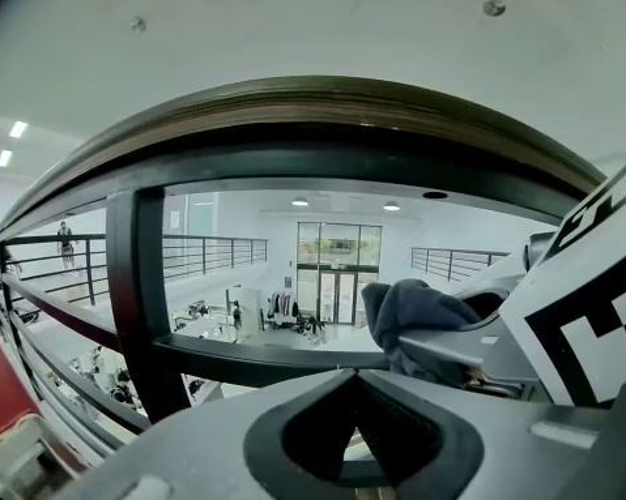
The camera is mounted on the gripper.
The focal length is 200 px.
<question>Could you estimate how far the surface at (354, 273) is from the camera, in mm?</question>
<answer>Approx. 8032 mm</answer>
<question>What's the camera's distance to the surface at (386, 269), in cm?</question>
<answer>Approx. 765.7 cm</answer>
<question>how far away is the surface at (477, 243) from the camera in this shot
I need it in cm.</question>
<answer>Approx. 349.0 cm</answer>
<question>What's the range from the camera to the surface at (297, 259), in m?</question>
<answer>Approx. 8.254 m</answer>
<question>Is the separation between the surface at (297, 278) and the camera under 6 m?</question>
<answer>No</answer>
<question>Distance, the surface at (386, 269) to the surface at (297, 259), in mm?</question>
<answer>Approx. 3686 mm</answer>
